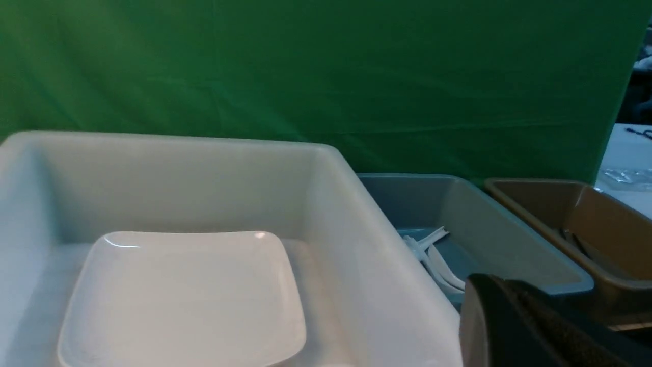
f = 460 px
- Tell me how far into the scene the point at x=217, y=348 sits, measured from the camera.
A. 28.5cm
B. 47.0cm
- B
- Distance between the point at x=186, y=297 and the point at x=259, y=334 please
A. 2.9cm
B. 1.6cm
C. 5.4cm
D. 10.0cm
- D
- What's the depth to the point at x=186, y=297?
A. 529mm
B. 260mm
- A
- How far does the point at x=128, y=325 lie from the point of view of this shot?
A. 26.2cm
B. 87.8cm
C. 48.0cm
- C
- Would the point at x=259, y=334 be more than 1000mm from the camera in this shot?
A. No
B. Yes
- A
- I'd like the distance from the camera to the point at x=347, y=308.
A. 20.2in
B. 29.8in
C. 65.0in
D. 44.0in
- A
